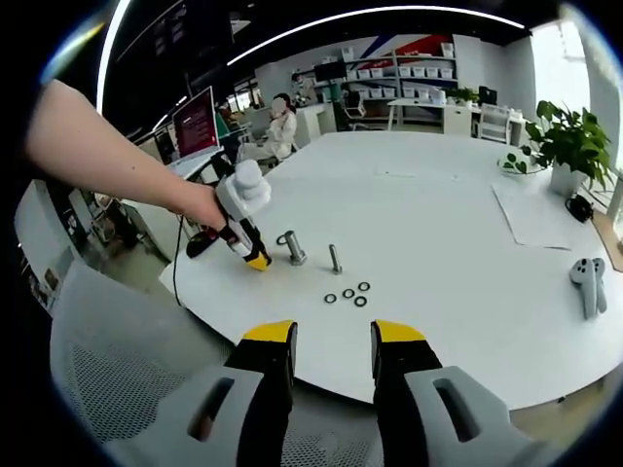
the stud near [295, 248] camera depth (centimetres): 36.5
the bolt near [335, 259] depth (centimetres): 33.2
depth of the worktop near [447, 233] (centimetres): 35.9
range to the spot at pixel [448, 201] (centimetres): 43.5
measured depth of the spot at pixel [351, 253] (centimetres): 37.8
